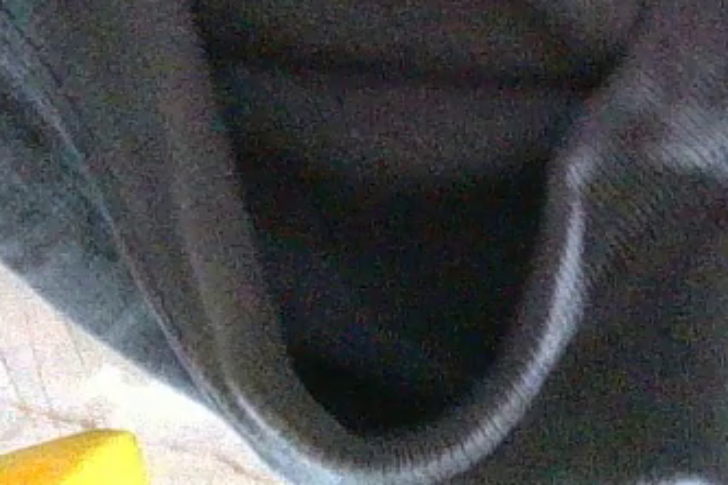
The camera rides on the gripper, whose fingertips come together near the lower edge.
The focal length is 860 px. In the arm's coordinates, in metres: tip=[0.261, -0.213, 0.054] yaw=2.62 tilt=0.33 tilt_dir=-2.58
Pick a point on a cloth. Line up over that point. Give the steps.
Cloth: at (560, 71)
Where the gripper would land: (438, 390)
Offset right in the image ≈ 0.016 m
Offset up in the image ≈ 0.042 m
Image right, in the arm's axes = (cos(yaw), sin(yaw)) = (cos(2.62), sin(2.62)) = (-0.867, 0.498)
Image up, in the arm's axes = (-sin(yaw), cos(yaw)) = (-0.498, -0.867)
Move = offset right · image right + offset up · image up = 0.016 · (-0.867, 0.498) + 0.042 · (-0.498, -0.867) = (-0.035, -0.028) m
Goal = tip + move = (0.261, -0.213) + (-0.035, -0.028) = (0.226, -0.241) m
Distance to move = √((-0.035)² + (-0.028)²) = 0.045 m
Lined up before moving (within 0.02 m)? 0.045 ≥ 0.02, so no
